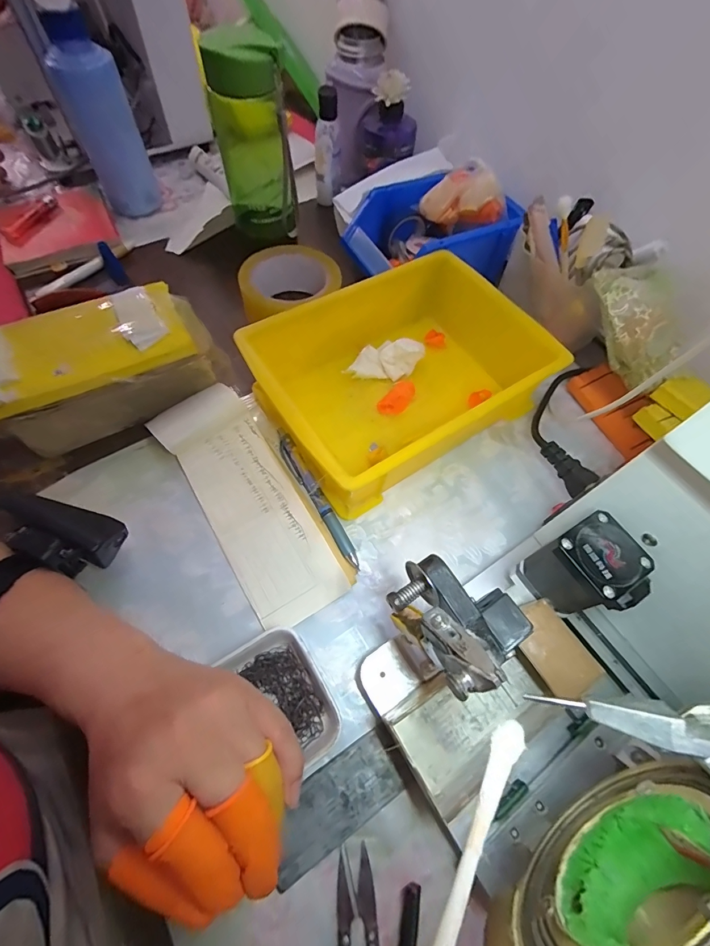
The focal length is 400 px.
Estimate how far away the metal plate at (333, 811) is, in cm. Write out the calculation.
Endpoints: (278, 890), (402, 779)
Real span ≈ 10.2 cm
Apparent span = √((402 - 278)² + (890 - 779)²) = 166 px
Depth = focal length · real span / apparent span = 400 · 10.2 / 166 = 24.6 cm
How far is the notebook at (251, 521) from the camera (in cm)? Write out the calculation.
Endpoints: (193, 397), (317, 612)
Real span ≈ 20.5 cm
Apparent span = √((317 - 193)² + (612 - 397)²) = 248 px
Depth = focal length · real span / apparent span = 400 · 20.5 / 248 = 33.1 cm
